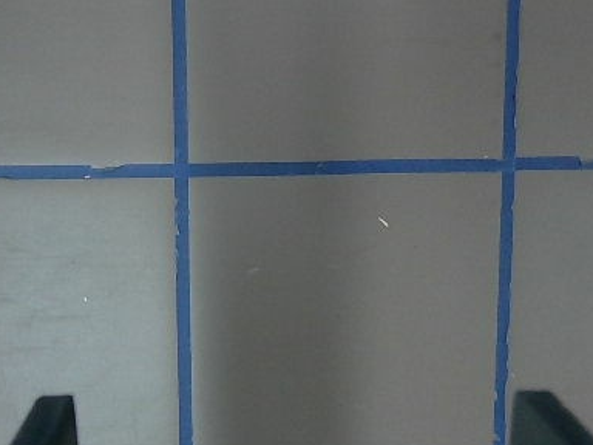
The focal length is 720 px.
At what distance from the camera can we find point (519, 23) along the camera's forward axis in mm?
534

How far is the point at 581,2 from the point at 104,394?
44.9cm

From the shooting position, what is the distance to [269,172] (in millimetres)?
521

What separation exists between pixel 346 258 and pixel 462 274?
8.8 centimetres

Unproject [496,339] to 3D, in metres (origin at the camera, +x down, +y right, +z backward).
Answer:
(0.088, 0.150, -0.557)

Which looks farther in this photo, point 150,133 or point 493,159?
point 493,159

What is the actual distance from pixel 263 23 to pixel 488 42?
0.535 ft

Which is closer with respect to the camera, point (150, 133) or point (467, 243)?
point (150, 133)

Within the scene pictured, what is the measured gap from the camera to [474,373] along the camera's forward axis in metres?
0.558

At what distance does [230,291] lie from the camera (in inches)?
20.72

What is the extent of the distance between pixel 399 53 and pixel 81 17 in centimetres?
22.5

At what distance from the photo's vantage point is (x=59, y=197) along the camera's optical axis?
50.3 cm

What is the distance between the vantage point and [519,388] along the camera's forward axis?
56.4cm

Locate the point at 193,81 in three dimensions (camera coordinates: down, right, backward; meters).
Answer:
(-0.100, -0.073, -0.507)

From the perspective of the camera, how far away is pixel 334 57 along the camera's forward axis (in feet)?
1.703

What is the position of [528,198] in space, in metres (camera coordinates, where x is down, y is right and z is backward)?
(-0.018, 0.171, -0.549)

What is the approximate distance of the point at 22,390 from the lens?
0.513 metres

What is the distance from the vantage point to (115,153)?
1.657 ft

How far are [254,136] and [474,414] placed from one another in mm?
270

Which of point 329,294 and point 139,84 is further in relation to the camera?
point 329,294

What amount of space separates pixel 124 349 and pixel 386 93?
26.6 cm
